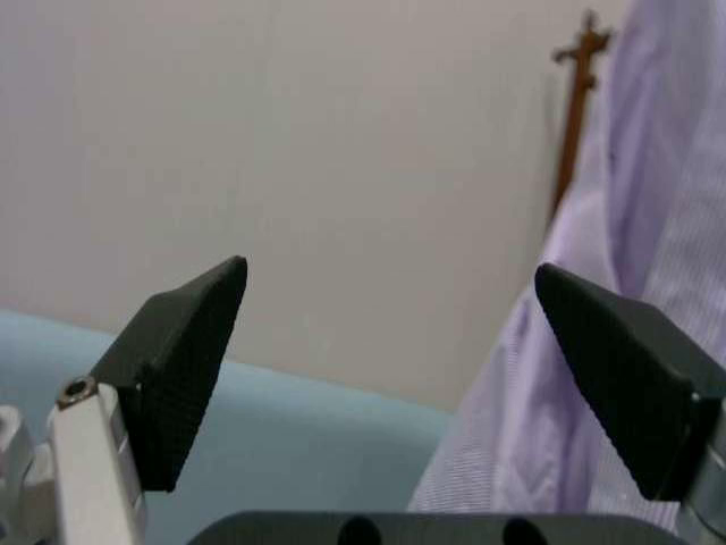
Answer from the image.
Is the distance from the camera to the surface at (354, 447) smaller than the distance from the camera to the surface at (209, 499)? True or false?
False.

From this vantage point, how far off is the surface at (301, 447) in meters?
The camera is 0.62 m from the surface at (301, 447).

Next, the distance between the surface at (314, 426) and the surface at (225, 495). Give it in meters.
They're about 0.16 m apart.

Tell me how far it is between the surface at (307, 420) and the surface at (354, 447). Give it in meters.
Around 0.10 m, point to point.

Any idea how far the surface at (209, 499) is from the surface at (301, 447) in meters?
I'd say 0.15 m.

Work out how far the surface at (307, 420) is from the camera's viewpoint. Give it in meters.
The surface at (307, 420) sits about 0.62 m away.

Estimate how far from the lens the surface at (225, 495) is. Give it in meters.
Approximately 0.56 m.

